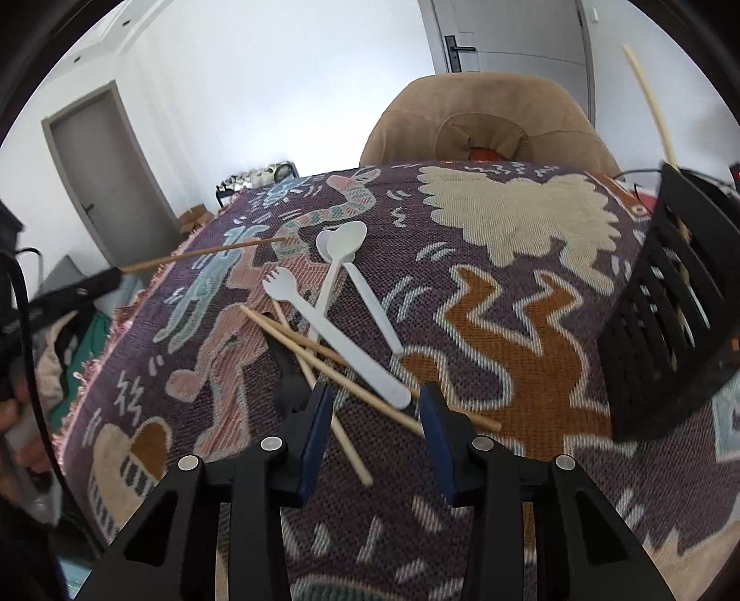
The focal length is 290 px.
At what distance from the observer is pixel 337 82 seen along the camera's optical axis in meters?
1.21

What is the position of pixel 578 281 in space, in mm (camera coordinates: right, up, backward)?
(160, 29, -180)

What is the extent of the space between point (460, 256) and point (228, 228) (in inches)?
14.38

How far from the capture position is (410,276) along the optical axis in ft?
0.74

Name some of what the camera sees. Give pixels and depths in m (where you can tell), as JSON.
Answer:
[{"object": "black slotted basket", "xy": [670, 315]}, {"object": "white fork", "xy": [323, 323], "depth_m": 0.192}, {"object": "tan chair", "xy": [486, 120], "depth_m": 0.461}, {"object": "black utensil", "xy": [291, 383], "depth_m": 0.177}, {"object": "chopstick", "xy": [650, 100]}]

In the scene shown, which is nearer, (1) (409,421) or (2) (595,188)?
(1) (409,421)

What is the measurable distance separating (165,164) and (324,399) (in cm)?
298.2

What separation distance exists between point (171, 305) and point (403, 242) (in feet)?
0.94

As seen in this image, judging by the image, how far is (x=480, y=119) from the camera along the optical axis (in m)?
0.47

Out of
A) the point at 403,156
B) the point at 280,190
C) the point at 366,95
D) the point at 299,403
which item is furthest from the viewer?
the point at 366,95

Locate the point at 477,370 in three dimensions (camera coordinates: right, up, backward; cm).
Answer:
(6.0, -3.0, -15.6)

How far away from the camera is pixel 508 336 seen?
166mm

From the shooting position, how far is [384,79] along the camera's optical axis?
115.3 centimetres

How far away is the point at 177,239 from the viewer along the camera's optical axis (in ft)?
7.29

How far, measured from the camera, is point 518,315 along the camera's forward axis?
0.17 meters

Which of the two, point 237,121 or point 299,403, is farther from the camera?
point 237,121

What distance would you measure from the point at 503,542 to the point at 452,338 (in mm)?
141

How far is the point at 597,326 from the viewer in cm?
15.1
